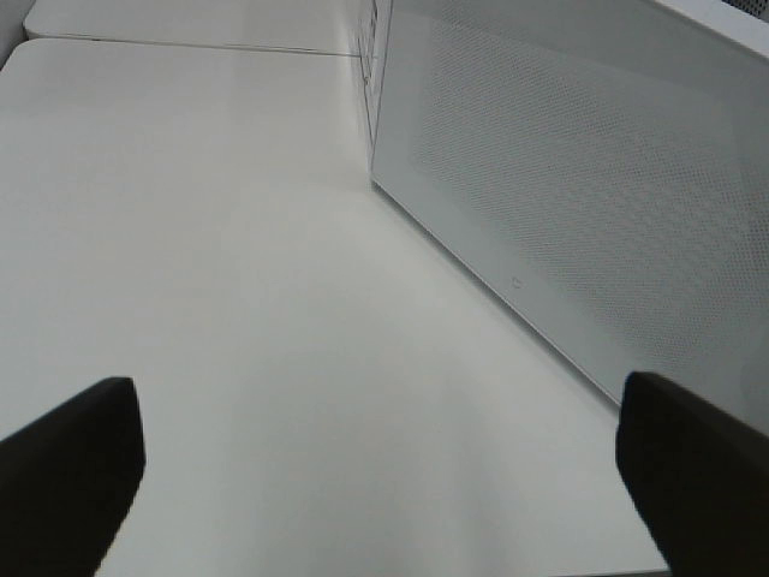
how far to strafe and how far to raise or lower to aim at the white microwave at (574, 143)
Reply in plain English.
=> About 115 mm to the right and 15 mm up.
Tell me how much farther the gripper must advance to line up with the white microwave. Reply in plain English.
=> 242 mm along the approach axis.
